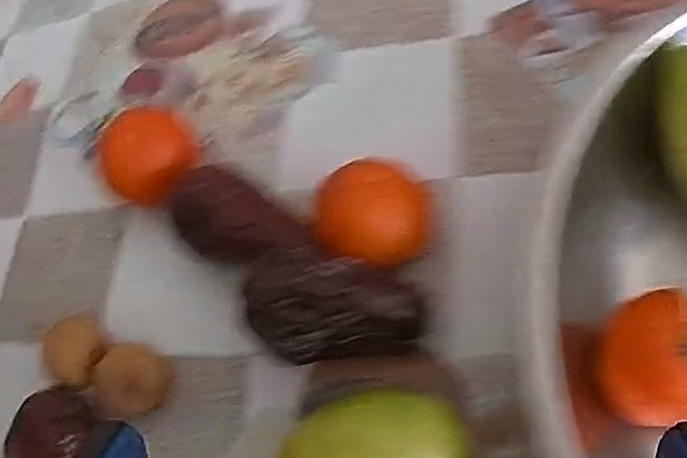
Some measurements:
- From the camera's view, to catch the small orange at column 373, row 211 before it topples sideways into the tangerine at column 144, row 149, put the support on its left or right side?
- left
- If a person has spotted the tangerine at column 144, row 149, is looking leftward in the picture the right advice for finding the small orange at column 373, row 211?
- no
